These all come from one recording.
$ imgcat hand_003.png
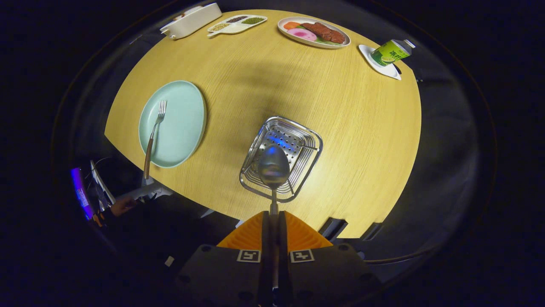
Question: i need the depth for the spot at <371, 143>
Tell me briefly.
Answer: Around 25.5 cm.

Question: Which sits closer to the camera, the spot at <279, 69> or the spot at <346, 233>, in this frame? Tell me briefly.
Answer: the spot at <279, 69>

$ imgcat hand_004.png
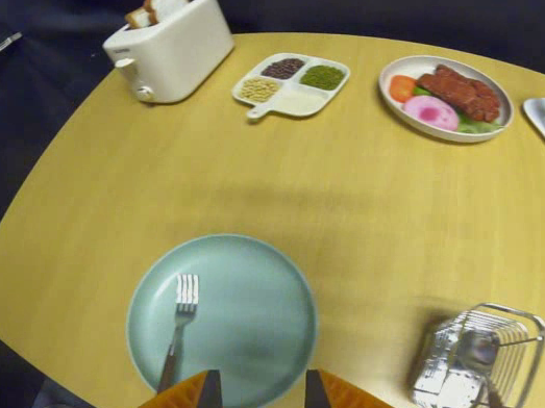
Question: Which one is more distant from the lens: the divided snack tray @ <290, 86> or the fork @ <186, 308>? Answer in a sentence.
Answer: The divided snack tray, it's more distant.

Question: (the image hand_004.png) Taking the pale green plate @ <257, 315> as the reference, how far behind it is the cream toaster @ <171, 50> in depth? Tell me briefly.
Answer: By about 16.4 cm.

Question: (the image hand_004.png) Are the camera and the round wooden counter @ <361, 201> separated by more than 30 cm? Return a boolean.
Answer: True

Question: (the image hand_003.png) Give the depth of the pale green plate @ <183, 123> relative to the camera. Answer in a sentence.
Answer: That's 24.4 cm.

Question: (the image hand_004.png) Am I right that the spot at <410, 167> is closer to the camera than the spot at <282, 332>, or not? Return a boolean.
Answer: False

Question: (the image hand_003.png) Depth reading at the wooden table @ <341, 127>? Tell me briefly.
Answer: 25.2 cm.

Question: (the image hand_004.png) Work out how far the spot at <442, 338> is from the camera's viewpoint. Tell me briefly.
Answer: Close to 25.8 cm.

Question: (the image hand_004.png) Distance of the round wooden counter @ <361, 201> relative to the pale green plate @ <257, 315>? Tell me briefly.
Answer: 18.8 cm or so.

